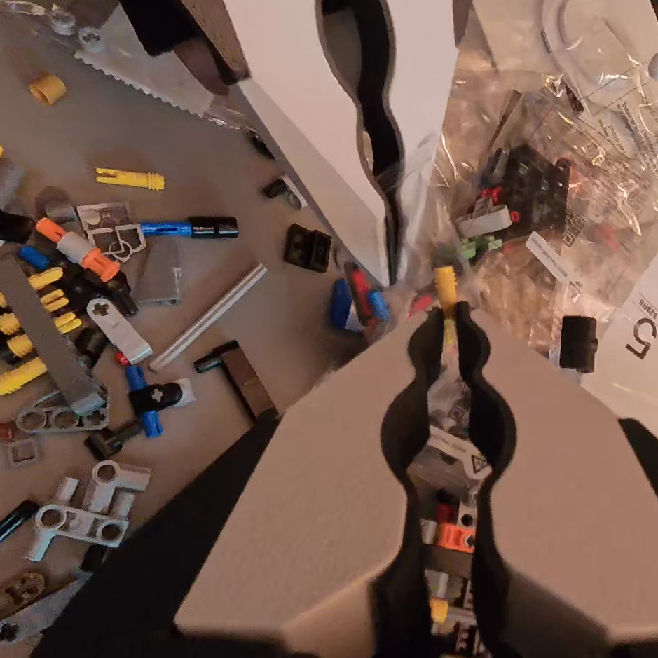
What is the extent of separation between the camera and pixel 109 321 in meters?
0.20

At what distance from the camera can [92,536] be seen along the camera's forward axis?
18.5 centimetres

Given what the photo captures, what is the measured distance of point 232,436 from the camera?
8.32 inches

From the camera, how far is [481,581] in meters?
0.07

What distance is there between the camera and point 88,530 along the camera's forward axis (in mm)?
185

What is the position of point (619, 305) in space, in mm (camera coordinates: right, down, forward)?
(133, -11, 236)

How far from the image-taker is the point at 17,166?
0.668 feet

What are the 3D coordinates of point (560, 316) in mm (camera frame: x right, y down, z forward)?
(102, -5, 230)

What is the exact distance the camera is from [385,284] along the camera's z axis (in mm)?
167

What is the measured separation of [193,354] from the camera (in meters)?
0.22

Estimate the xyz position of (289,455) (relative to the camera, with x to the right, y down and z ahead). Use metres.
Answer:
(-0.005, 0.020, 0.089)

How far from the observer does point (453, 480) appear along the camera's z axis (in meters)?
0.20
